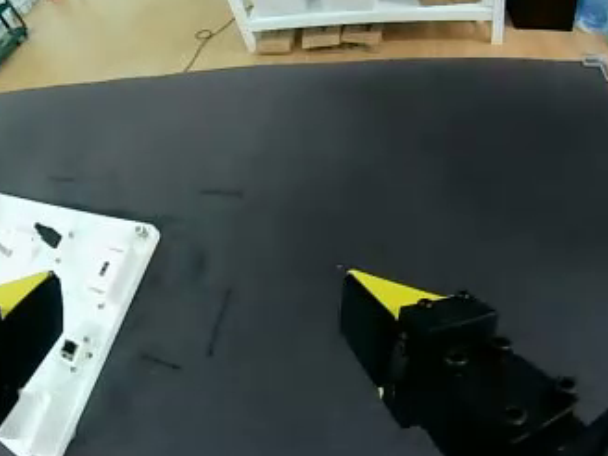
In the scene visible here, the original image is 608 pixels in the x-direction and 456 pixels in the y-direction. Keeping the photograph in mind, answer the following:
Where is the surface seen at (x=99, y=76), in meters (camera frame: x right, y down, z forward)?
(-1.063, -0.773, 1.740)

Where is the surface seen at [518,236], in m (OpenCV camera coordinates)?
(0.168, 0.015, 0.276)

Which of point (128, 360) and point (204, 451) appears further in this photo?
point (128, 360)

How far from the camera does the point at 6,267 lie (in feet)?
1.12

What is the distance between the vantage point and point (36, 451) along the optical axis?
239 millimetres

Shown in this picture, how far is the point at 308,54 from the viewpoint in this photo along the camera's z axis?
4.935ft

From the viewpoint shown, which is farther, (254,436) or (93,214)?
(93,214)

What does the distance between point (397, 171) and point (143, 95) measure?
13.36 inches

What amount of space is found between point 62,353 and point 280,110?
1.047 feet

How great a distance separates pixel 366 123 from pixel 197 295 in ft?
0.71

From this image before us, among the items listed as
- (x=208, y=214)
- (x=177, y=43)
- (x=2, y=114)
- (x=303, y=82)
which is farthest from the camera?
(x=177, y=43)

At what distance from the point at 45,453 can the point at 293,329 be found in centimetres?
23.5

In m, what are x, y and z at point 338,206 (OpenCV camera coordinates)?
(0.028, -0.017, 0.324)

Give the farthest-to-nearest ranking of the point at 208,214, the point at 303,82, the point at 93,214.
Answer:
1. the point at 303,82
2. the point at 93,214
3. the point at 208,214

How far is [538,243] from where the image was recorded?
26.8 cm

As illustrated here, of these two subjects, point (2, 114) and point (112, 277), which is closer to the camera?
point (112, 277)

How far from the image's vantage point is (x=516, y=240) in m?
0.28

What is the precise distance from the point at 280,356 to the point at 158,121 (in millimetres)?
308

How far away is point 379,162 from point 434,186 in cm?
5.5

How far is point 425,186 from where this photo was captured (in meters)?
0.32

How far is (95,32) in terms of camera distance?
2046mm

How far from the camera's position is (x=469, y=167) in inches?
12.41

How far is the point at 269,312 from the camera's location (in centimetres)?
29.1
